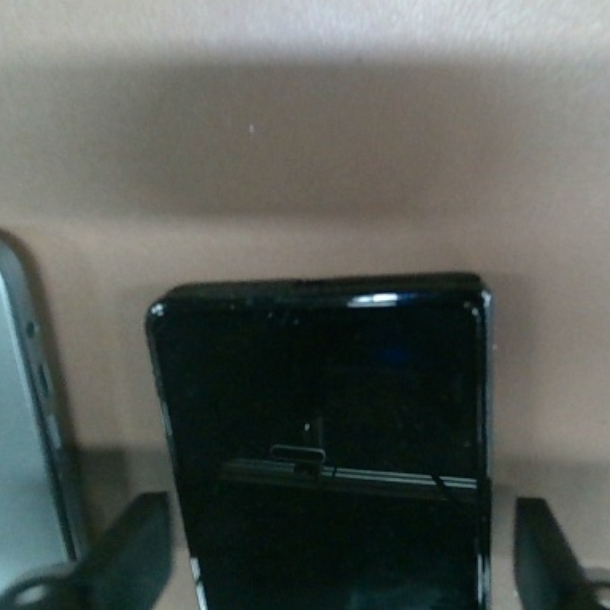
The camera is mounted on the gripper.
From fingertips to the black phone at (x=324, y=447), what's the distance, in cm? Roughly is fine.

Roughly 4 centimeters.

